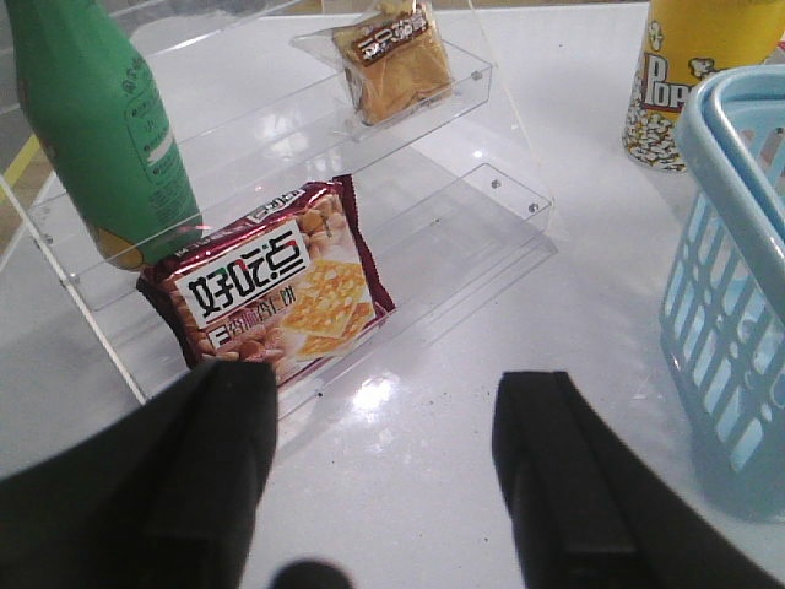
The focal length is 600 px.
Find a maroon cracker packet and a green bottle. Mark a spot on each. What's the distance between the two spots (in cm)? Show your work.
Maroon cracker packet: at (282, 288), depth ≈ 37.8 cm
Green bottle: at (91, 103), depth ≈ 29.5 cm
Offset across the image ≈ 12.1 cm
Depth offset = 37.8 - 29.5 = 8.3 cm
Distance = √(offset across the image² + depth offset²) = √(12.1² + 8.3²) = 14.7 cm
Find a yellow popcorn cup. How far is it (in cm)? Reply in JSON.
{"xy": [696, 39], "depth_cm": 48.3}
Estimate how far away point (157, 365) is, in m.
0.451
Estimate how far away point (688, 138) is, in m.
0.322
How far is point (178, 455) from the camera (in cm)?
8.7
